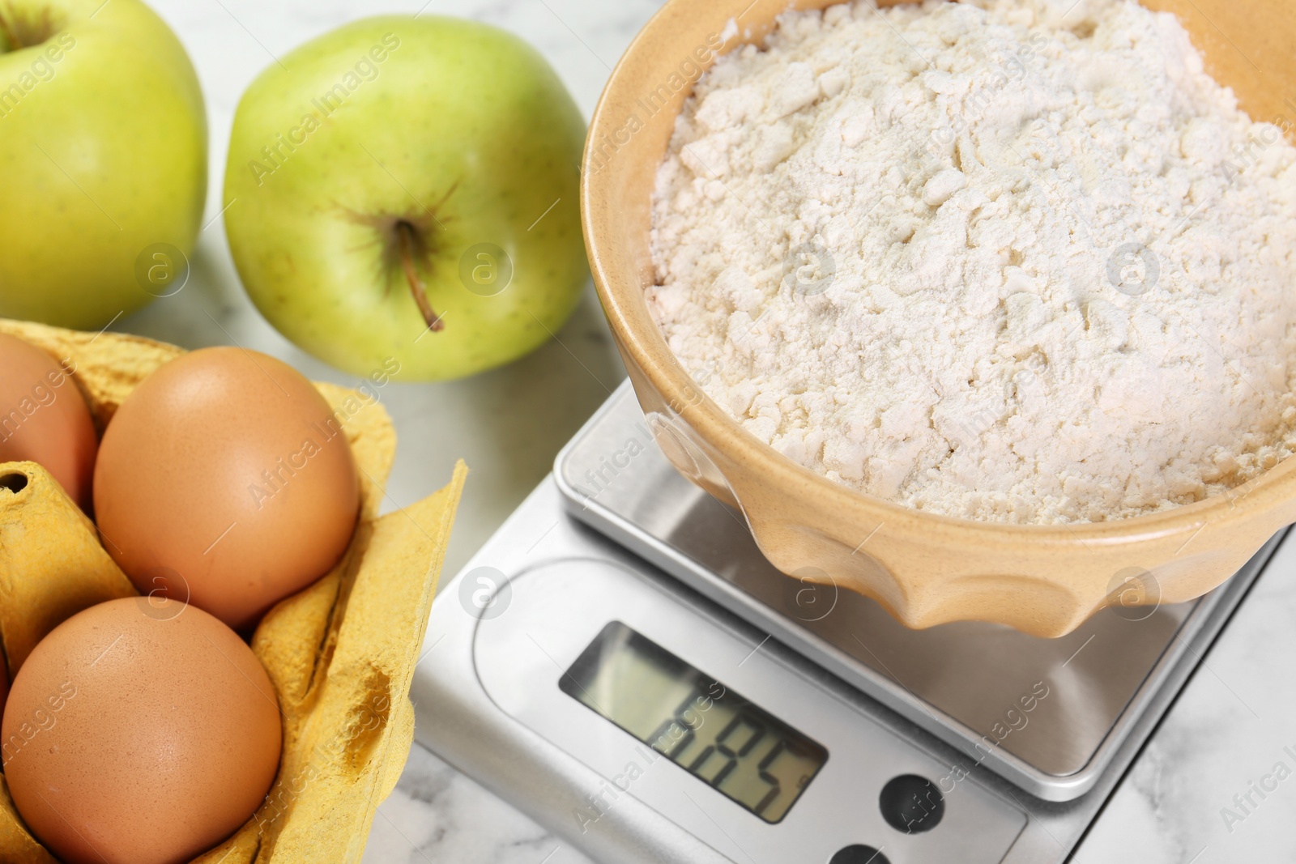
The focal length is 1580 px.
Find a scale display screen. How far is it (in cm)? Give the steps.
Location: (693, 721)
Opposite edges: (582, 652), (805, 789)
Size in the image = sqrt((805 - 582)**2 + (789 - 652)**2) = 262 px
Actual size ~ 4.6 cm
Depth = focal length * actual size / size in the image = 1580 * 4.6 / 262 = 27.7 cm
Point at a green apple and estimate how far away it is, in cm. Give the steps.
Location: (408, 197)
Opposite edges: (266, 70), (556, 329)
Size in the image = sqrt((556 - 266)**2 + (329 - 70)**2) = 389 px
Actual size ~ 7.8 cm
Depth = focal length * actual size / size in the image = 1580 * 7.8 / 389 = 31.7 cm
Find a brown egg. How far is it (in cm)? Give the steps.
Location: (224, 483)
Opposite edges: (196, 351), (256, 618)
Size in the image = sqrt((256 - 196)**2 + (618 - 351)**2) = 274 px
Actual size ~ 4.6 cm
Depth = focal length * actual size / size in the image = 1580 * 4.6 / 274 = 26.5 cm
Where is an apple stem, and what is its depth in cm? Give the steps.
Location: (414, 278)
Opposite edges: (398, 222), (434, 332)
Size in the image = sqrt((434 - 398)**2 + (332 - 222)**2) = 116 px
Actual size ~ 2.4 cm
Depth = focal length * actual size / size in the image = 1580 * 2.4 / 116 = 32.7 cm
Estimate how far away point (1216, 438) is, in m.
0.241
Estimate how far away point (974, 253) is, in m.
0.246
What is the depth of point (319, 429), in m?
0.270
